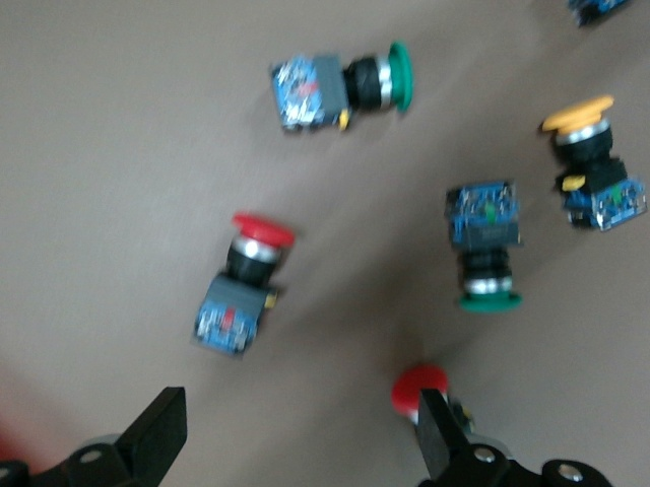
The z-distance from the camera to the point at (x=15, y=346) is 24.1 cm.
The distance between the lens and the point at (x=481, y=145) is 25.7 cm.
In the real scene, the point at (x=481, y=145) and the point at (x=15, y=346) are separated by 32.1 cm, point to point.
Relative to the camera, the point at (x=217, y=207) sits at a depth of 24.5 cm.
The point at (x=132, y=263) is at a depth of 24.3 cm.
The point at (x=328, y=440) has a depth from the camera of 26.8 cm.
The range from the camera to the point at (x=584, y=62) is 25.8 cm.
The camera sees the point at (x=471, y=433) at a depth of 27.4 cm.
